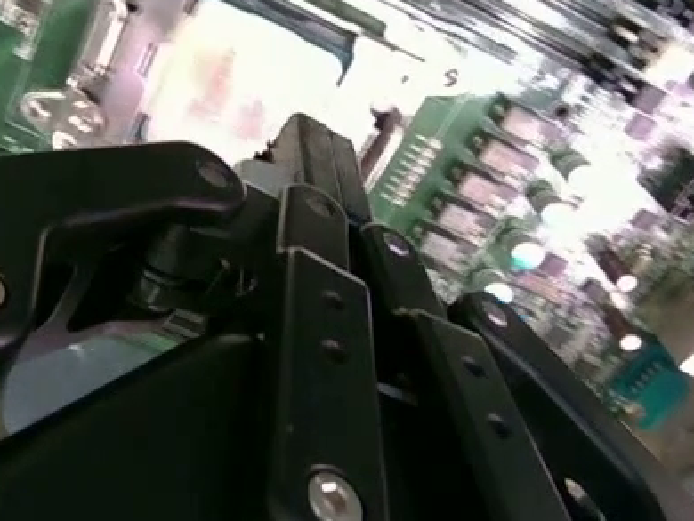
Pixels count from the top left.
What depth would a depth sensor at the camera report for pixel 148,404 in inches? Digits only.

2.9

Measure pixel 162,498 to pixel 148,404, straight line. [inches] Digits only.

0.5

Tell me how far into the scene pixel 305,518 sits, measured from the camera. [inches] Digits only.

2.5

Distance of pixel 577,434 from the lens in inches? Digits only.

4.3

